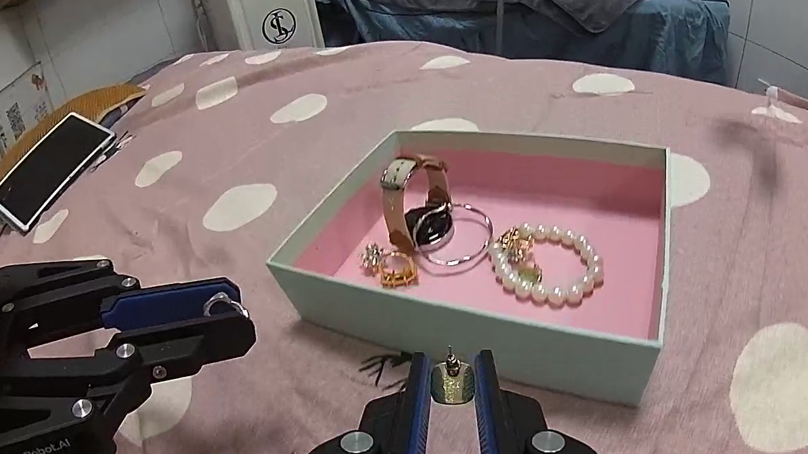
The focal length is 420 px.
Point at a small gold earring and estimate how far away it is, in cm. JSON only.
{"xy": [453, 383], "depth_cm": 11.8}
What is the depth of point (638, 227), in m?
0.247
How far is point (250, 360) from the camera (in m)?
0.215
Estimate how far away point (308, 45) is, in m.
1.370
